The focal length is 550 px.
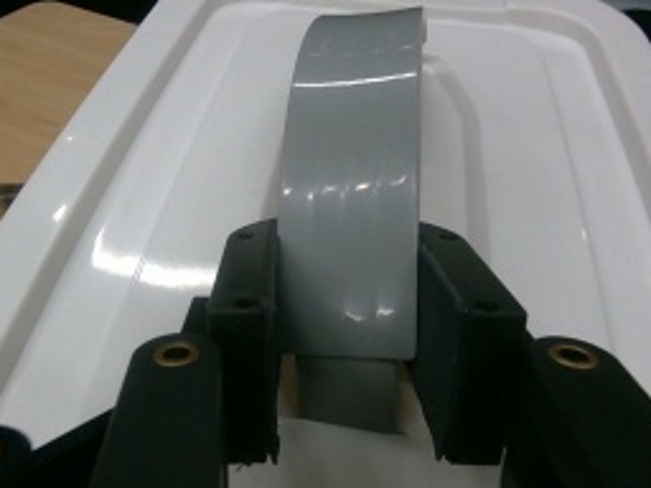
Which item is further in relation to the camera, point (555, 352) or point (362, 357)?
point (362, 357)

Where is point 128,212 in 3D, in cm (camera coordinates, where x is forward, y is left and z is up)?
(16.1, 5.9, 0.9)

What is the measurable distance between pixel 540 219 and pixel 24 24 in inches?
26.68

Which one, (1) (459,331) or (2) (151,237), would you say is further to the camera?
(2) (151,237)

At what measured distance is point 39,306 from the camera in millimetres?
128

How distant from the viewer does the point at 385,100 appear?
0.404 ft

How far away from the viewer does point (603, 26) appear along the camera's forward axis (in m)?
0.23

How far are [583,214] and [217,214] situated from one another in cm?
11.0

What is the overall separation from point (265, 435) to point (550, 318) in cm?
8.6

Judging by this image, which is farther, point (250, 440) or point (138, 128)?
point (138, 128)

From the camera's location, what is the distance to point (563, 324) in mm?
135

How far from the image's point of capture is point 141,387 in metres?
0.06

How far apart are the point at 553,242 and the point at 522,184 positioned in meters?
0.02

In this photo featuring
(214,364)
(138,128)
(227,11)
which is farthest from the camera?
(227,11)

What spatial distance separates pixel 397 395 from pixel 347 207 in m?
0.04

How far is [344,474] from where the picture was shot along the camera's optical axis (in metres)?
0.10

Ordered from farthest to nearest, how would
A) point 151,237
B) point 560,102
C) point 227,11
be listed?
point 227,11
point 560,102
point 151,237

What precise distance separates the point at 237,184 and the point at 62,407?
0.09 meters

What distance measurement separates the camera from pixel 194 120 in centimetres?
18.8

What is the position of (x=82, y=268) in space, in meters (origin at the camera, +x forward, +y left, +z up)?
(0.143, 0.065, -0.006)

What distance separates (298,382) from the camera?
106mm

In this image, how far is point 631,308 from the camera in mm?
139

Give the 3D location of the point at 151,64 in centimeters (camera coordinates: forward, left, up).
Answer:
(19.7, 6.4, 6.5)
